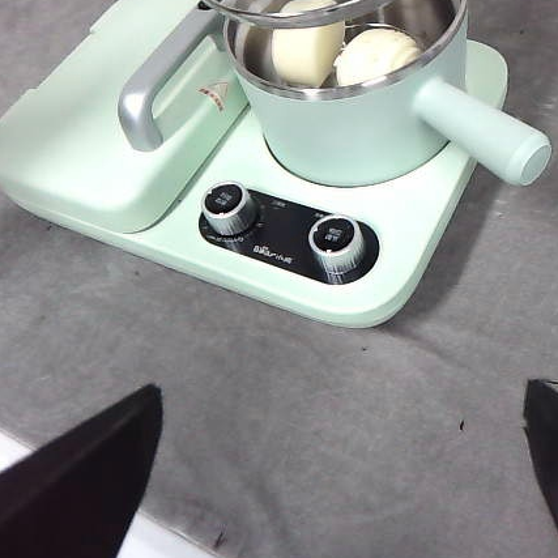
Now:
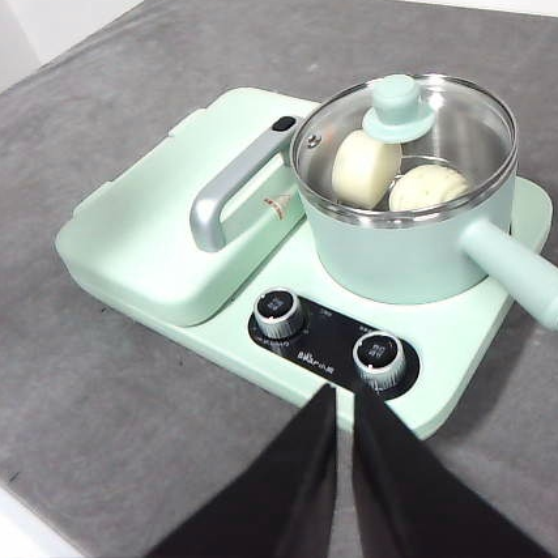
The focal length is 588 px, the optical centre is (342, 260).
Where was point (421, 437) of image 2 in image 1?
[387, 314]
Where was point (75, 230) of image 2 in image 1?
[1, 145]
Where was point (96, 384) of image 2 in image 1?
[51, 303]
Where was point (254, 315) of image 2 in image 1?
[203, 213]
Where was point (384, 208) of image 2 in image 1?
[332, 84]
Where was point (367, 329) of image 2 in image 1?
[323, 215]
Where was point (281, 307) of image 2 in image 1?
[230, 201]
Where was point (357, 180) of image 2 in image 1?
[300, 57]
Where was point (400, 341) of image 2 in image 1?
[357, 223]
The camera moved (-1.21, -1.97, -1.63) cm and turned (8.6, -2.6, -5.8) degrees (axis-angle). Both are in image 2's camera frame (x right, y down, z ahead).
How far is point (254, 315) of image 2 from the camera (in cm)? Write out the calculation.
Match in image 1: (203, 213)
Lens distortion: small
Corrected for the turn = (203, 213) rotated by (-8.6, 2.6, 5.8) degrees = (232, 289)
Disparity in y = 289 - 315 = -26 px
Pixels from centre = 289 - 260 = 29 px
Depth = (focal length * move down - pixels from centre * move ahead) / disparity = (588 * (-1.97) - 29 * (-1.63)) / (-26) = (-1158.36 - (-47.27)) / (-26) = -1111.09 / (-26) = 42.7 cm
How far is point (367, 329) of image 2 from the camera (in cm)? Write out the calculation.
Match in image 1: (323, 215)
Lens distortion: small
Corrected for the turn = (323, 215) rotated by (-8.6, 2.6, 5.8) degrees = (350, 303)
Disparity in y = 303 - 329 = -26 px
Pixels from centre = 303 - 260 = 43 px
Depth = (focal length * move down - pixels from centre * move ahead) / disparity = (588 * (-1.97) - 43 * (-1.63)) / (-26) = (-1158.36 - (-70.09)) / (-26) = -1088.27 / (-26) = 41.9 cm
